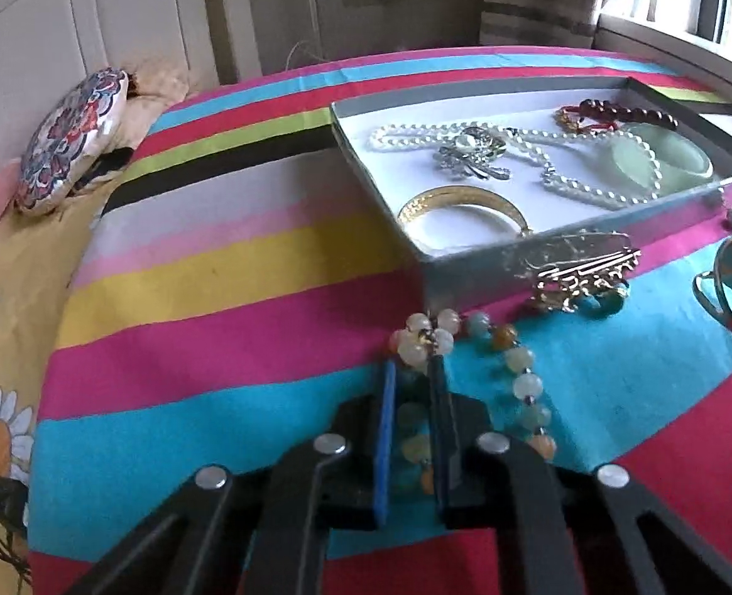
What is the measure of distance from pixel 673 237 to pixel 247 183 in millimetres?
263

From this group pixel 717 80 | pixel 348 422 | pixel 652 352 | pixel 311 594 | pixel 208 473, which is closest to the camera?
pixel 311 594

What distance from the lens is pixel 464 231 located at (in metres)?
0.178

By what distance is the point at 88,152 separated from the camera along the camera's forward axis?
565 mm

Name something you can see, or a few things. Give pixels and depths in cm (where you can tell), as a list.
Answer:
- multicolour bead bracelet (514,364)
- round patterned cushion (71,141)
- gold bangle (464,210)
- gold hair comb (584,270): 13.8 cm

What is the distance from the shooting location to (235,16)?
0.799m

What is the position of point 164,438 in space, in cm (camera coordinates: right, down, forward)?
(-7.8, 5.4, 12.7)

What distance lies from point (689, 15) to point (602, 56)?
1.932 feet

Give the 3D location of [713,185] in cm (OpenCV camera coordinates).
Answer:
(19.0, -6.0, 14.3)

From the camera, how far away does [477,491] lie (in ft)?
0.227

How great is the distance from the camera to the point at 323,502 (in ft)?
0.227

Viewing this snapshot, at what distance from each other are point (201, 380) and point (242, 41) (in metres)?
1.058

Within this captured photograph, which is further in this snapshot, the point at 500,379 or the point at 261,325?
the point at 261,325

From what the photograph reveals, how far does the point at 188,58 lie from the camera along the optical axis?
850mm

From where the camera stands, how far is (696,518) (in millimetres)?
76

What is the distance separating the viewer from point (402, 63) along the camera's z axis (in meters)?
0.400

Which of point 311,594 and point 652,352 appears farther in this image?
point 652,352

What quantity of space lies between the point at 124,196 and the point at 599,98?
0.420 metres
